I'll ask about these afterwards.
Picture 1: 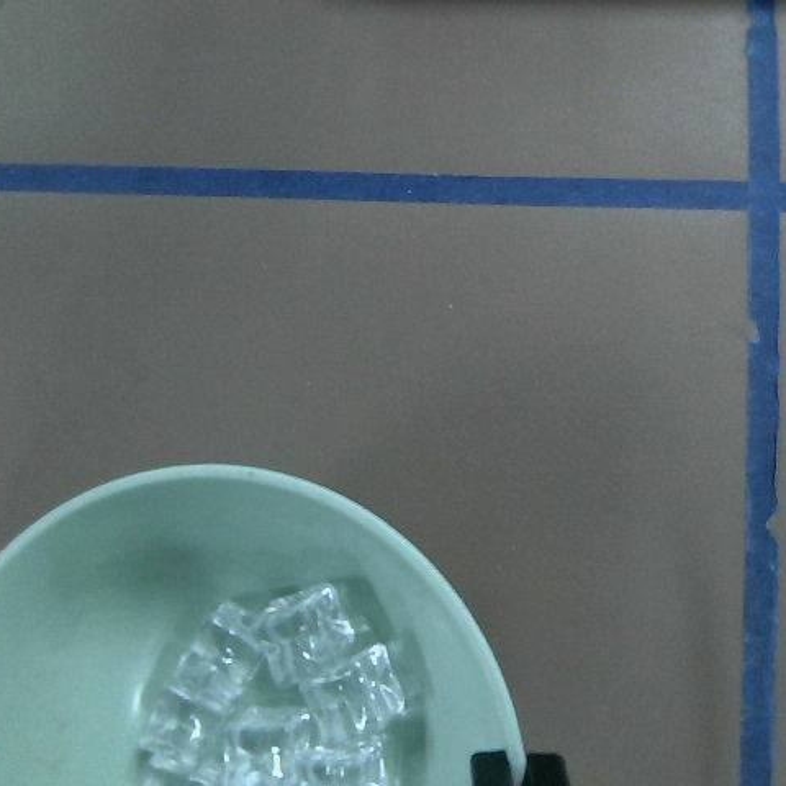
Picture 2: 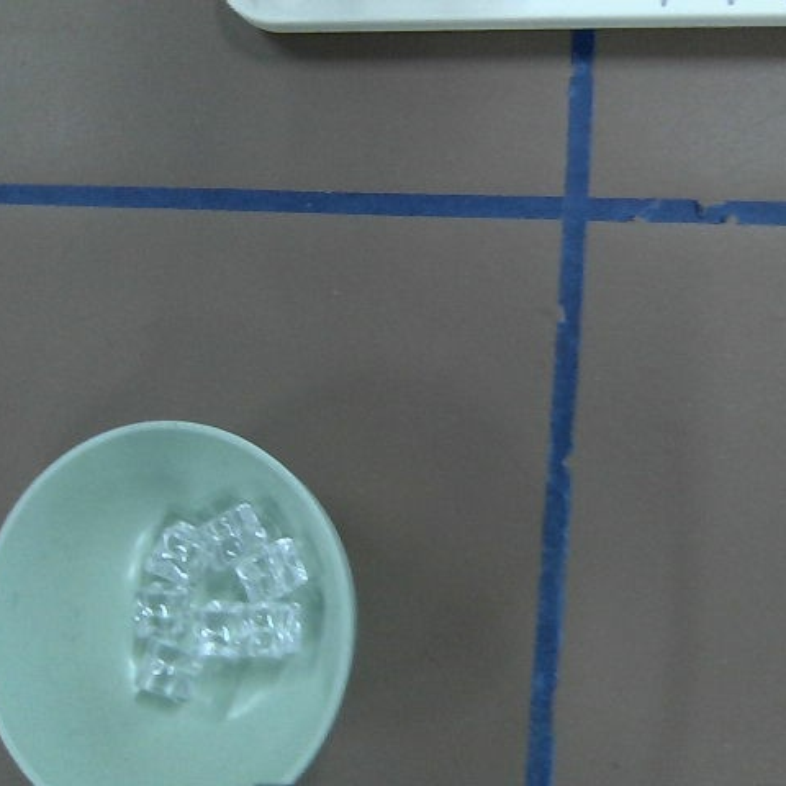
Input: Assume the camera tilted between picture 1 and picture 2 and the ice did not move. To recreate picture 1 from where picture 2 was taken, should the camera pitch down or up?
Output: Up.
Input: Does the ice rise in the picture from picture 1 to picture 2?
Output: Yes.
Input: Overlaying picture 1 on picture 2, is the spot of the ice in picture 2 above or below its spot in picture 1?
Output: Above.
